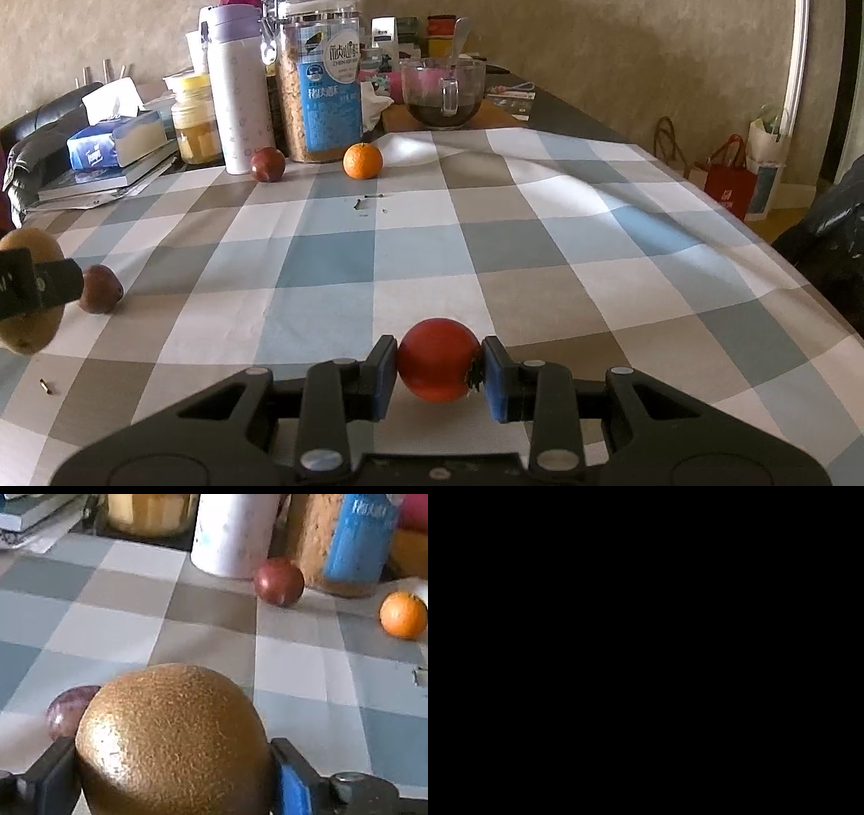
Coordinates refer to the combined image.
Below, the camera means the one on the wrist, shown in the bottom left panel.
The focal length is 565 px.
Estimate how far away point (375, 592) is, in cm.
46.5
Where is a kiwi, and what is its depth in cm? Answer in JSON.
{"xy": [176, 775], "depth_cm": 12.1}
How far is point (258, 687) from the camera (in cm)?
32.5
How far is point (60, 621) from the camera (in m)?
0.362
